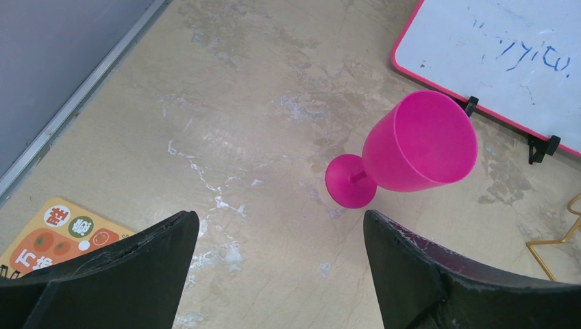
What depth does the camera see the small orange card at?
29.3 cm
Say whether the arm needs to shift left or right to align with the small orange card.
left
